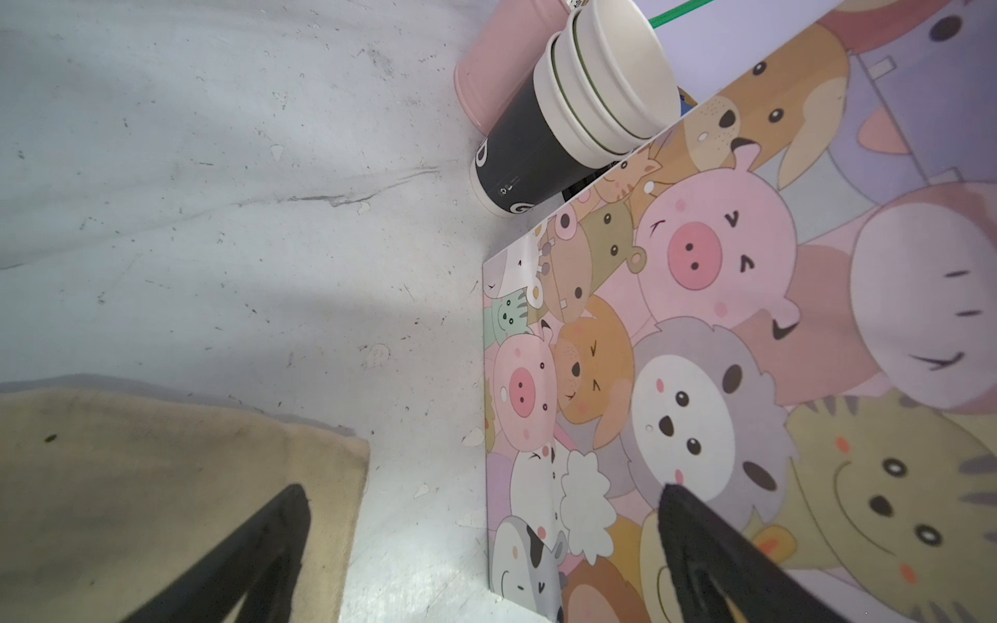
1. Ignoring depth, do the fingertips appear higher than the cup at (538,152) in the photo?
no
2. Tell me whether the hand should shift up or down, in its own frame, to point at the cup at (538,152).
up
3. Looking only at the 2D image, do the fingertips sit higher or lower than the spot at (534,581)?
higher
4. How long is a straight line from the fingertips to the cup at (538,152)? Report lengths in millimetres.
208mm
